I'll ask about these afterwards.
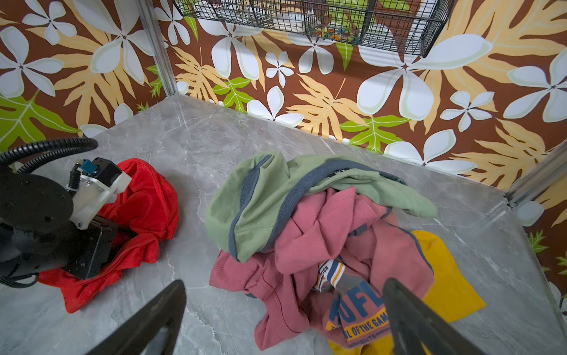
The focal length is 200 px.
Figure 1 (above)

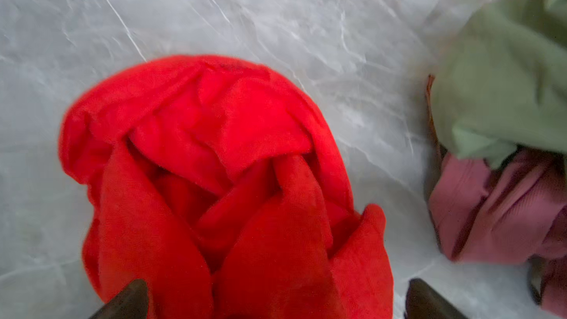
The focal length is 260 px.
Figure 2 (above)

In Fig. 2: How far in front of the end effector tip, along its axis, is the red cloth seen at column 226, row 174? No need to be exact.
About 7 cm.
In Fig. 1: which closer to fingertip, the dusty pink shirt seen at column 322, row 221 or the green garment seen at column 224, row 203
The dusty pink shirt.
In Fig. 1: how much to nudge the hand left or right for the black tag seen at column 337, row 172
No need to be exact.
Estimate: 7 cm to the right.
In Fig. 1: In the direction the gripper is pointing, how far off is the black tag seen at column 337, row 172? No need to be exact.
I'd say 17 cm.
